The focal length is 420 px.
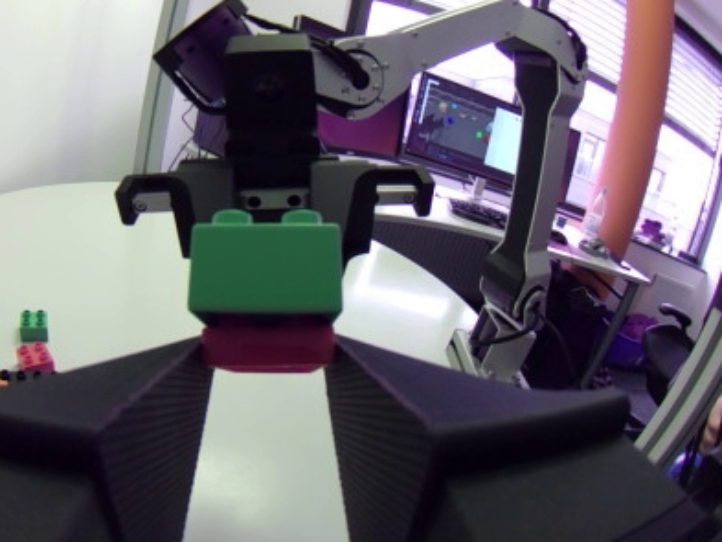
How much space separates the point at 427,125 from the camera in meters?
1.694

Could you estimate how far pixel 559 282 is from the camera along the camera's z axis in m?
1.748

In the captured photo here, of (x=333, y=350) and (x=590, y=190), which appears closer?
(x=333, y=350)

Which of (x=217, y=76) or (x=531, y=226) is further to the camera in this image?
(x=531, y=226)

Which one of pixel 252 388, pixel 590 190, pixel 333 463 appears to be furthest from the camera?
pixel 590 190

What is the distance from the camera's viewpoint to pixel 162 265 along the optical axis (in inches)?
22.41

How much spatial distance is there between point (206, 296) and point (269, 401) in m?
0.342

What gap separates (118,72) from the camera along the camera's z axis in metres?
0.939

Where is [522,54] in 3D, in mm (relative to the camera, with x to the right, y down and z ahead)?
(203, -240, 416)

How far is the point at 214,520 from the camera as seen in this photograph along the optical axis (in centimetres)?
25.3

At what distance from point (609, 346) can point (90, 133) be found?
2.131 m

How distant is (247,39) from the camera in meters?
0.179

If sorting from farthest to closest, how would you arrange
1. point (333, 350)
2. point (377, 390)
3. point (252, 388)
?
point (252, 388) → point (333, 350) → point (377, 390)

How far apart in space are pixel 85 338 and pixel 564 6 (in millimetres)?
2816

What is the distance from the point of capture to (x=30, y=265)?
1.437 ft

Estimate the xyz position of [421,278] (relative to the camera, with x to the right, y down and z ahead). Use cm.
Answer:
(12.2, 1.6, 83.3)

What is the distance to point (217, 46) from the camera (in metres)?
0.217

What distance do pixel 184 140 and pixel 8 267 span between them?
1.134 meters

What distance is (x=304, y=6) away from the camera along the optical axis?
1.781 meters

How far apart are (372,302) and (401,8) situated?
1.954 m

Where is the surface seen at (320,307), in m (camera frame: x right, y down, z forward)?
(-0.008, 0.007, 0.084)

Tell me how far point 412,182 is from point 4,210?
2.402 feet

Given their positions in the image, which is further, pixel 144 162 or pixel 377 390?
pixel 144 162
